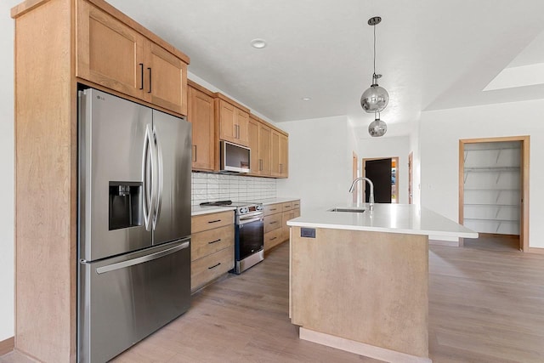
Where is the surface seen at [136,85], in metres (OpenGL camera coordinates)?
(-0.98, 0.69, -1.88)

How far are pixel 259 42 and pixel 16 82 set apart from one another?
1.95 m

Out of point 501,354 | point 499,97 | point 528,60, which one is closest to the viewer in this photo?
point 501,354

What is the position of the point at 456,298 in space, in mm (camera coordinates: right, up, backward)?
(1845, -1170, -2596)

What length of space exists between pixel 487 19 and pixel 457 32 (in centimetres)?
22

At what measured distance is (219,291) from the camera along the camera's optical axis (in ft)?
9.09

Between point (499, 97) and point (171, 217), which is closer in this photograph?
point (171, 217)

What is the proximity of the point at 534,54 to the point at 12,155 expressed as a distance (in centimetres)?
547

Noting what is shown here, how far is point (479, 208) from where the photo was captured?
18.5 feet

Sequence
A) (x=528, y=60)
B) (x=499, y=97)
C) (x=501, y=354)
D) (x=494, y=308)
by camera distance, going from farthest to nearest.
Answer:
(x=499, y=97)
(x=528, y=60)
(x=494, y=308)
(x=501, y=354)

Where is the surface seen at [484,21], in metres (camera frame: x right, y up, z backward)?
(1.86, 1.40, -2.28)

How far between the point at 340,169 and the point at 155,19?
4137mm

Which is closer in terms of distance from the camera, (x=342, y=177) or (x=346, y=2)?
(x=346, y=2)

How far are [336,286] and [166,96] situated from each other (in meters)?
1.98

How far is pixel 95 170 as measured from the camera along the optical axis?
1557mm

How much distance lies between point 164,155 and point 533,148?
579 centimetres

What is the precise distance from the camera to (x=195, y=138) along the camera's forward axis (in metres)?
3.03

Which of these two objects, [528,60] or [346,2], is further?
[528,60]

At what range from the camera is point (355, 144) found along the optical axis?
729cm

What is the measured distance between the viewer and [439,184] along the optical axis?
16.3ft

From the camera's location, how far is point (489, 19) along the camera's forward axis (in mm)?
2254

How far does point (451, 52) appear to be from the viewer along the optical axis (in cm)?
281

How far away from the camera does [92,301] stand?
1.54 metres
